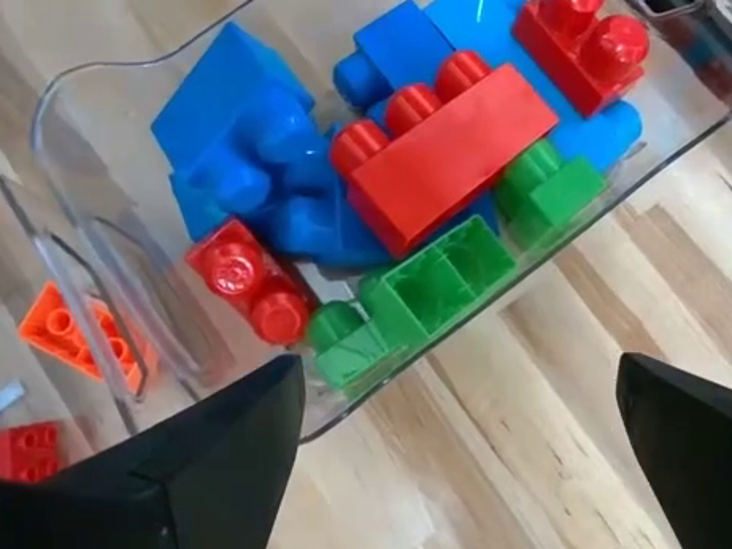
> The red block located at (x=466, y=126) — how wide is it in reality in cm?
approximately 5.9 cm
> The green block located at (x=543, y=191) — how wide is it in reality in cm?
approximately 4.3 cm
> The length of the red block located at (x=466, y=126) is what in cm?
approximately 9.8 cm
